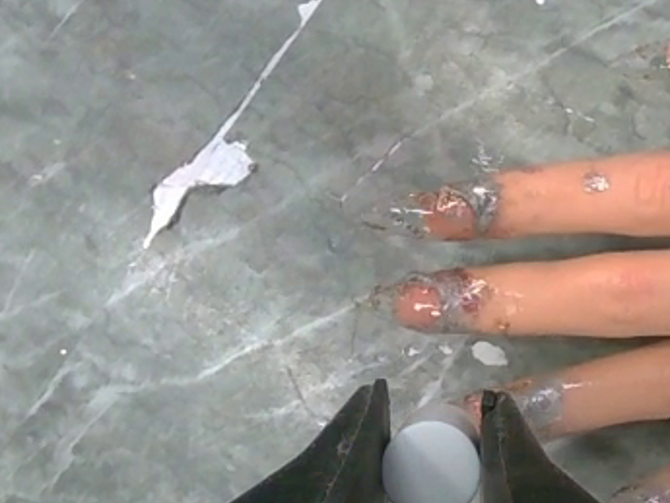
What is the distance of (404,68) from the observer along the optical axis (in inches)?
7.89

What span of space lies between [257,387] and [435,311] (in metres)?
0.06

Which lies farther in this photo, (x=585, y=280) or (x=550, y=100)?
(x=550, y=100)

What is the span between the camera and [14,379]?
0.23 m

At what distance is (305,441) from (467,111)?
8.8 cm

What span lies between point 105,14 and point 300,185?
6.7 cm

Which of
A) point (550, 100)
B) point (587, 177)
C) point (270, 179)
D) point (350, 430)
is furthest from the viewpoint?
point (270, 179)

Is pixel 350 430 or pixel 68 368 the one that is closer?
pixel 350 430

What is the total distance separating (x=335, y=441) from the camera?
11.4cm

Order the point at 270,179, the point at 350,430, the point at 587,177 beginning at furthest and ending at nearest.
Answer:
the point at 270,179
the point at 587,177
the point at 350,430

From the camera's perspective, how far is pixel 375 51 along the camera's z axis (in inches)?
7.97

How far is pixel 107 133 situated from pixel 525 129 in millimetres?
105

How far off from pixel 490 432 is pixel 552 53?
0.348 feet

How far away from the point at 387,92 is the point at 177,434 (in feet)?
0.33

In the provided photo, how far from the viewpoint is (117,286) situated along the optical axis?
0.22 meters

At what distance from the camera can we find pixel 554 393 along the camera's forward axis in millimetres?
171

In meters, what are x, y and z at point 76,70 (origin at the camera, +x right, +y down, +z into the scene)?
(-0.064, -0.045, 0.227)

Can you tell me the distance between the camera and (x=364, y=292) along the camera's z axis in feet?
0.67

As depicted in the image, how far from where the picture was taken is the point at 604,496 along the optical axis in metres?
0.18

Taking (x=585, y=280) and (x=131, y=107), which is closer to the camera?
(x=585, y=280)

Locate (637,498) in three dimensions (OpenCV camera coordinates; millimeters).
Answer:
(64, 52, 168)

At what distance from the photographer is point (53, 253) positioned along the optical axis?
0.23m

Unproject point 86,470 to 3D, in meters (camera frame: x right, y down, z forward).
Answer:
(-0.063, 0.057, 0.226)
